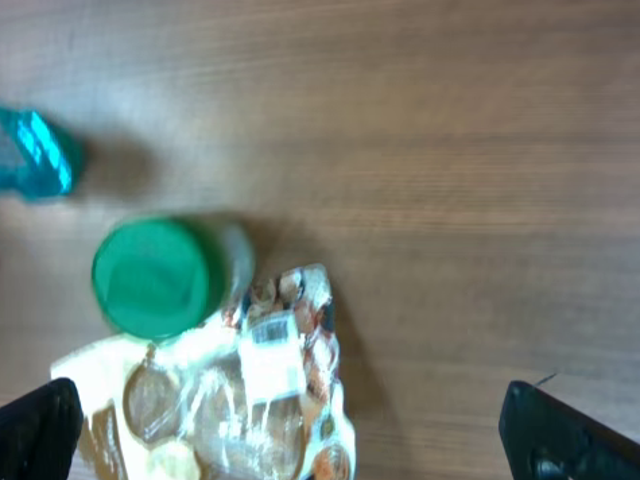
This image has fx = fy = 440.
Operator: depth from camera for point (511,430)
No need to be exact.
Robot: It's about 9 cm away.
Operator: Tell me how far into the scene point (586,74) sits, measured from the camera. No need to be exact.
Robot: That's 25 cm.
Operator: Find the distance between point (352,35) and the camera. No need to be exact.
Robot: Roughly 27 cm from the viewpoint.
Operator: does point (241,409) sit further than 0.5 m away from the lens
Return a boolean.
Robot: false
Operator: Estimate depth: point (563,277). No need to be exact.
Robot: 26 cm or so.
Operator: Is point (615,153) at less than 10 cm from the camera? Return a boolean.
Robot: false
